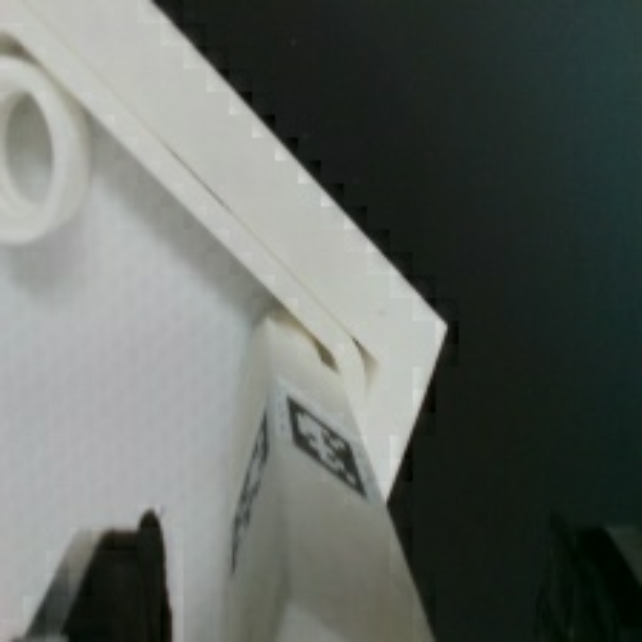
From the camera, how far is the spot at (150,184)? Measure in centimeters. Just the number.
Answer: 17.6
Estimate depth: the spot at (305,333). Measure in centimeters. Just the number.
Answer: 17.4
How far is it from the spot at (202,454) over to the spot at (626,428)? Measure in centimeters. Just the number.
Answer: 20.4
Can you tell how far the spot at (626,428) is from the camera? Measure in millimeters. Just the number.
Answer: 225
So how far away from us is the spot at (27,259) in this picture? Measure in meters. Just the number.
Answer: 0.173
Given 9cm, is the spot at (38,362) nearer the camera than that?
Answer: No
